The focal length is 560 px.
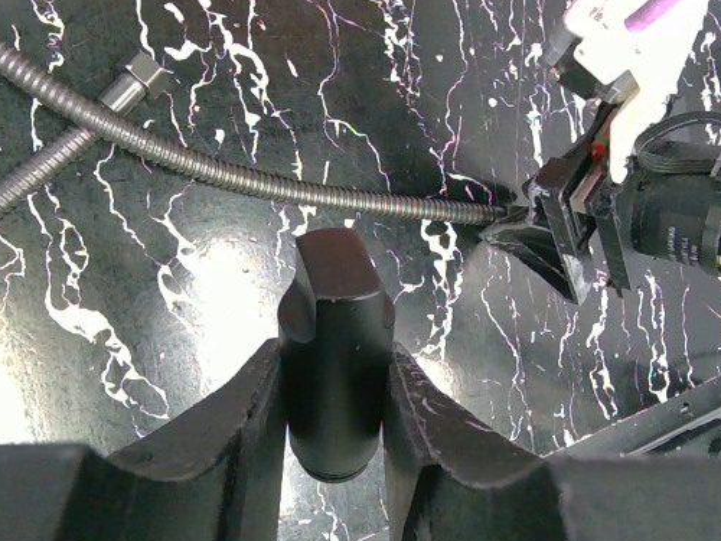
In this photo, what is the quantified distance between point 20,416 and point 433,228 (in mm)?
256

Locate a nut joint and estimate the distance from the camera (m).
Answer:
(140,74), 0.276 m

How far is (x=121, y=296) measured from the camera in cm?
28.6

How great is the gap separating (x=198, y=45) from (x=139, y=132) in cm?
6.3

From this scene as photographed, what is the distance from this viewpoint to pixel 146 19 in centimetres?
28.9

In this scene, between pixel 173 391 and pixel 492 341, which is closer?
pixel 173 391

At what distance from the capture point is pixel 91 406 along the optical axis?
0.281 metres

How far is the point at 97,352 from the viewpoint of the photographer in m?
0.282

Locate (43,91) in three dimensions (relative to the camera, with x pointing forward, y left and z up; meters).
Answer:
(0.259, 0.149, 0.084)

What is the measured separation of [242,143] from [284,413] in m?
0.216

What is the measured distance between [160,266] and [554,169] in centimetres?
20.3

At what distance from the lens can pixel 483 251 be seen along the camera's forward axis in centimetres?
38.5

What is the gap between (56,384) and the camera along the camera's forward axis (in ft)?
0.899

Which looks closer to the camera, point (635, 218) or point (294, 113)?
point (635, 218)

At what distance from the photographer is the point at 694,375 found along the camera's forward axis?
48.3cm

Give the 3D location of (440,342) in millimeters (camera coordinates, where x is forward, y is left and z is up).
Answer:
(371, -52, -47)

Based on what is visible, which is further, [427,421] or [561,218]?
[561,218]

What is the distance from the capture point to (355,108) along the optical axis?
0.341 m
